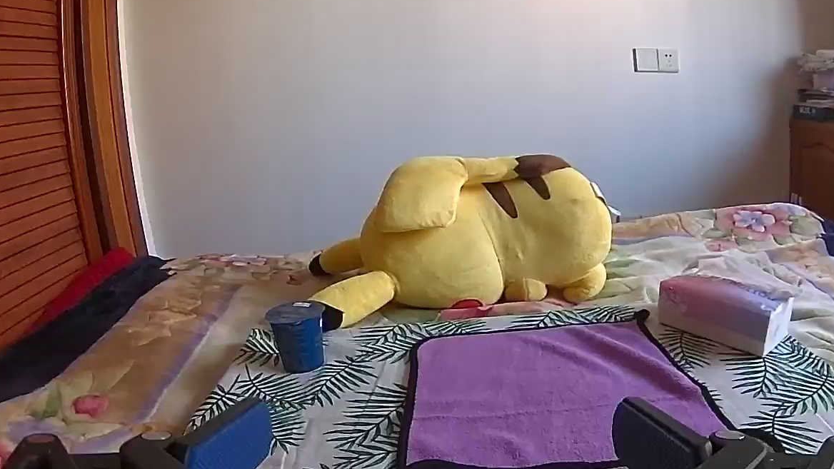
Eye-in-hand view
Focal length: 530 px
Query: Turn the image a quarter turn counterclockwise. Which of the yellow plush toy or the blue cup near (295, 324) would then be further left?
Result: the yellow plush toy
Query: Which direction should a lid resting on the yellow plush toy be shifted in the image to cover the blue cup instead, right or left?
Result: left
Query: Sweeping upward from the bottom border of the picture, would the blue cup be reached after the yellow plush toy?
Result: no
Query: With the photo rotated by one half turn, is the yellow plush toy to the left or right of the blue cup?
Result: left
